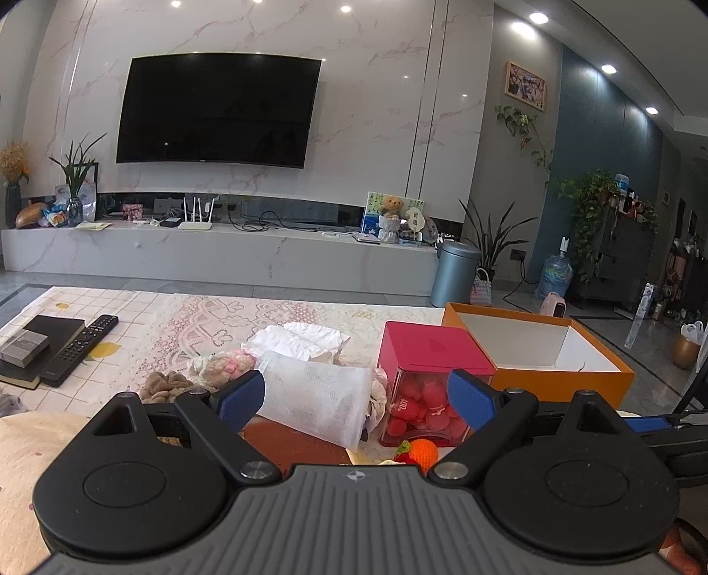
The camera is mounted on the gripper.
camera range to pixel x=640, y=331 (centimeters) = 219.9
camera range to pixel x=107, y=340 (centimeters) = 44.1
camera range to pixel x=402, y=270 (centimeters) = 199.4
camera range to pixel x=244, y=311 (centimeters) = 63.4
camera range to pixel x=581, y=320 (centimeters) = 220.2
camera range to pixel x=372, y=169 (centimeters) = 196.4
